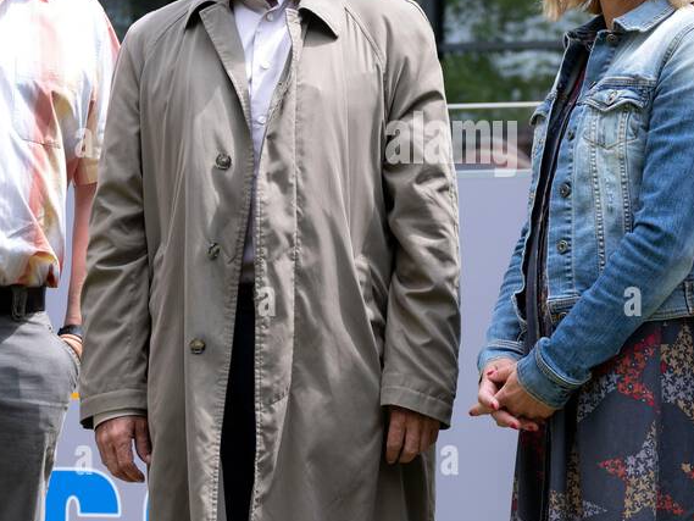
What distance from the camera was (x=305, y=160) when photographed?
289cm

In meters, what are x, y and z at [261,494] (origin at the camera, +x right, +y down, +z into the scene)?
(-0.15, 0.40, 2.83)

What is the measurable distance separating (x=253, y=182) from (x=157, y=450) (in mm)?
499

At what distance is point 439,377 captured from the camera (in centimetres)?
288

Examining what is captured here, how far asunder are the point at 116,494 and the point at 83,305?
178cm

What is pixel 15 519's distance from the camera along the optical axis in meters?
3.14

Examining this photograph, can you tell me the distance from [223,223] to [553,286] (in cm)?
59

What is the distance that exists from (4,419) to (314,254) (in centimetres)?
70

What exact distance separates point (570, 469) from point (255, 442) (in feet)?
1.81

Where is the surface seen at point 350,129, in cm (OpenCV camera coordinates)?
(1, -24, 293)

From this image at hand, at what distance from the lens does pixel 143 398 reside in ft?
9.71

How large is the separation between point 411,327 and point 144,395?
0.50m

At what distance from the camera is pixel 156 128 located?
2.99 m

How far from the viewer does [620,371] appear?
2682 mm

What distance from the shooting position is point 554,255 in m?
2.78

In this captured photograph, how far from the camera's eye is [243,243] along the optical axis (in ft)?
9.43

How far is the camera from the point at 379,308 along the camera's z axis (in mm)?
2951

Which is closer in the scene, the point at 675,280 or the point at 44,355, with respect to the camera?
the point at 675,280

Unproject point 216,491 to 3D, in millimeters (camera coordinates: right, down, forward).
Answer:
(-223, 396, 2843)
